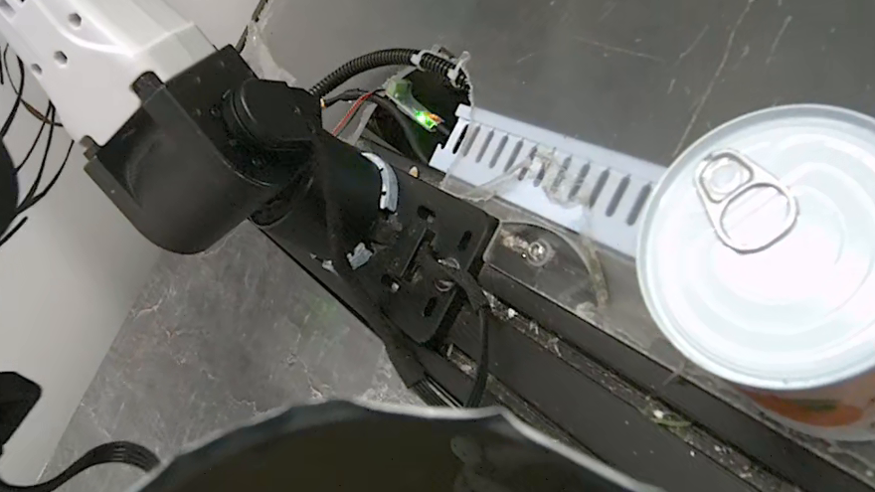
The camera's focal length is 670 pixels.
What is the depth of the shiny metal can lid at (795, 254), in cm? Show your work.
Real span ≈ 7.4 cm
Opposite edges: (795, 105), (795, 389)
Apparent span = 389 - 105 = 284 px
Depth = focal length · real span / apparent span = 670 · 7.4 / 284 = 17.5 cm
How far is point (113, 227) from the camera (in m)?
0.634
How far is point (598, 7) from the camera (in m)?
0.344
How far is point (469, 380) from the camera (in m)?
0.311
